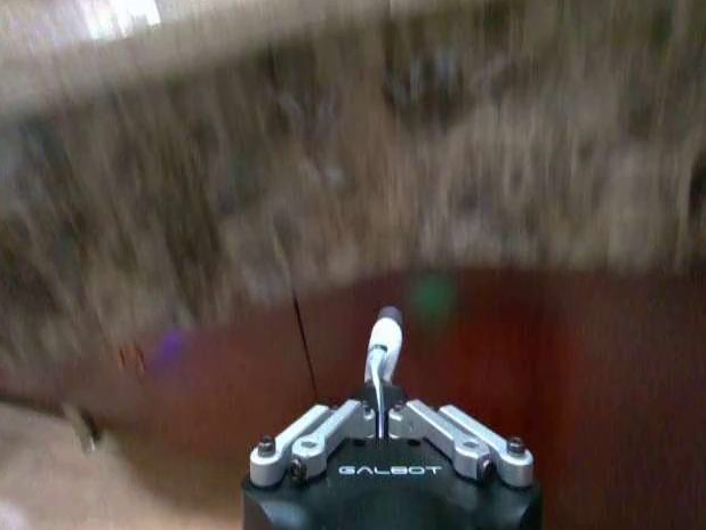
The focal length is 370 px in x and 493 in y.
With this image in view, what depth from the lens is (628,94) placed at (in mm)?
274

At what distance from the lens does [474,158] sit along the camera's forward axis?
12.95 inches

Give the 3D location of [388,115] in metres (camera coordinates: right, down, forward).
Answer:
(0.030, -0.095, 0.320)

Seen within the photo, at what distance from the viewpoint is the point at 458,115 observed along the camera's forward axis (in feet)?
1.029

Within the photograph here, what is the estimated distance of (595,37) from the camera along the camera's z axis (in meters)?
0.264

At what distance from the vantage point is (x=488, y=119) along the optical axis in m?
0.311

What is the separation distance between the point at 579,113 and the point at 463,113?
0.089m

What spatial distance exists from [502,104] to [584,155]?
7.7 cm

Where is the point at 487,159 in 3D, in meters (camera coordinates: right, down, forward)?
(0.118, -0.070, 0.328)

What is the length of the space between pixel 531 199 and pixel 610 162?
0.062 m

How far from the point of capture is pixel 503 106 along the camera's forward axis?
11.96 inches

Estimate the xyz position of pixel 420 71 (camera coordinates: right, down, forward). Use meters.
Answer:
(0.055, -0.118, 0.303)

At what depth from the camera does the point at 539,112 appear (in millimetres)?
299

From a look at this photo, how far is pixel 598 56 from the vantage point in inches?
10.59

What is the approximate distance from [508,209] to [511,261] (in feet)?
0.126

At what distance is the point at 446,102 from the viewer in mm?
310
